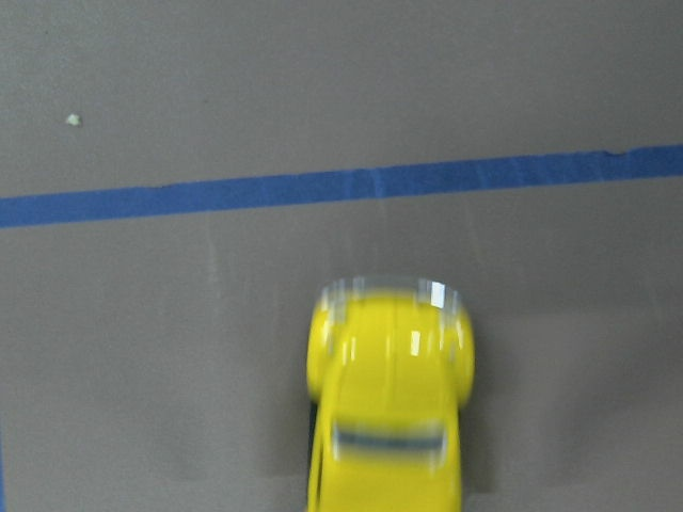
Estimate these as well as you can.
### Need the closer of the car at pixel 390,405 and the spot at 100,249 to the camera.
the car at pixel 390,405

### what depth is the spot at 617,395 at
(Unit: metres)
It's roughly 0.162 metres from the lens.

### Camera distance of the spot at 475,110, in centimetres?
Around 16.5 centimetres.

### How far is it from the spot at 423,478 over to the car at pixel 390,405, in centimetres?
Around 1.9 centimetres, point to point.

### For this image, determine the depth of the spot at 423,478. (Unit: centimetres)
Approximately 12.4 centimetres.

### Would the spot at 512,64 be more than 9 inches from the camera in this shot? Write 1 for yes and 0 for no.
0

